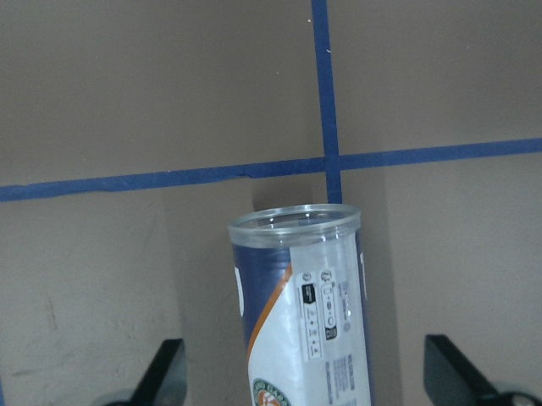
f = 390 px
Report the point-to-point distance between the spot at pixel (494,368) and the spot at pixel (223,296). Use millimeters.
roughly 206 millimeters

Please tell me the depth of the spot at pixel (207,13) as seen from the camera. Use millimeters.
roughly 241 millimeters

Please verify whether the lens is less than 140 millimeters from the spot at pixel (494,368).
no

